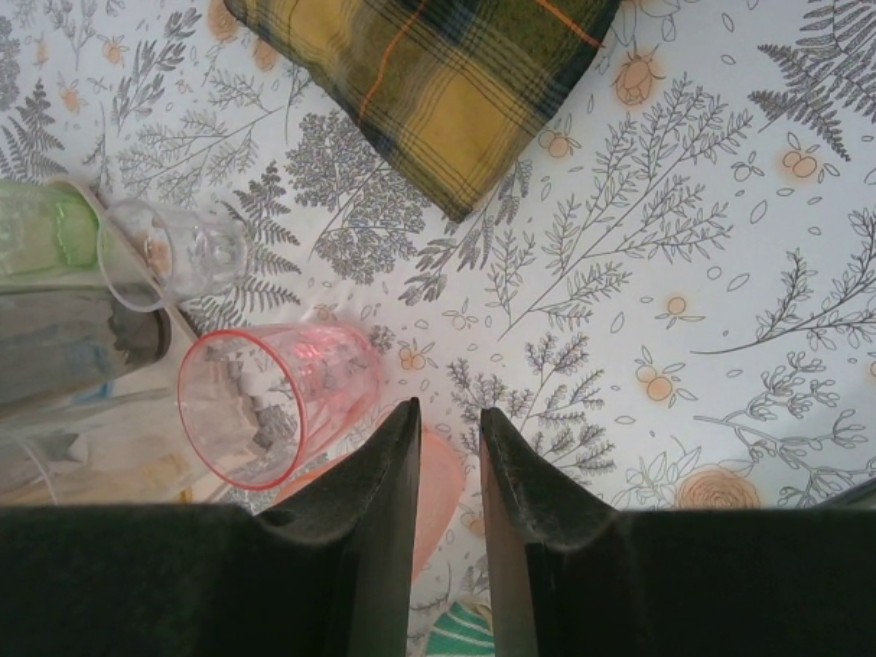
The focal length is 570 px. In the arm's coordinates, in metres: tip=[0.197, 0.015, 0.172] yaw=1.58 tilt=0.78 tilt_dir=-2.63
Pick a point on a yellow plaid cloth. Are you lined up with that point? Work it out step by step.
Yellow plaid cloth: pixel (448, 83)
Where the gripper would land if lowered vertically: (588, 324)
Gap right in the picture ≈ -0.067 m
Gap up in the picture ≈ 0.118 m
Picture right, in the arm's axes = (cos(yaw), sin(yaw)) = (cos(1.58), sin(1.58)) = (-0.009, 1.000)
Picture up, in the arm's axes = (-sin(yaw), cos(yaw)) = (-1.000, -0.009)
Move = gap right * picture right + gap up * picture up = -0.067 * (-0.009, 1.000) + 0.118 * (-1.000, -0.009) = (-0.117, -0.068) m
Target = tip + move = (0.197, 0.015) + (-0.117, -0.068) = (0.080, -0.053) m
Distance to move = sqrt((-0.117)^2 + (-0.068)^2) = 0.135 m
Lined up (within 0.02 m)? 0.135 >= 0.02, so no
